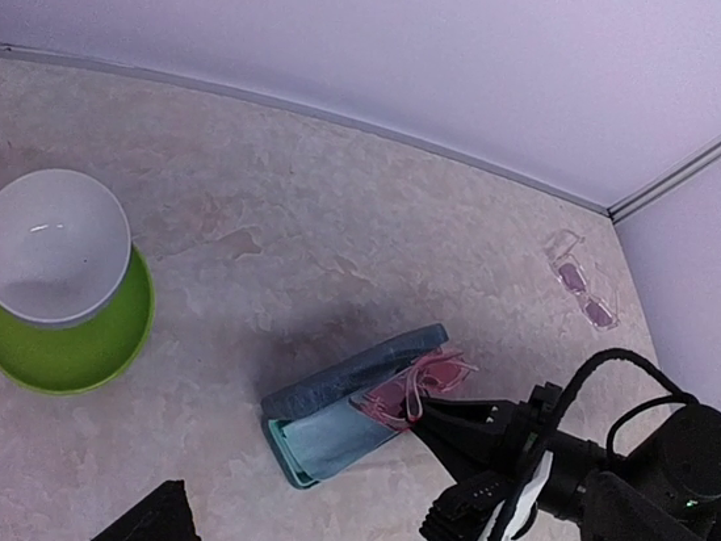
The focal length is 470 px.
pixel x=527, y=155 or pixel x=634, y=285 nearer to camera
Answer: pixel x=527, y=155
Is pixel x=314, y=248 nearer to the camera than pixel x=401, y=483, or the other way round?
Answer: pixel x=401, y=483
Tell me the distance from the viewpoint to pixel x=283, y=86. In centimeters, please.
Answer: 54.6
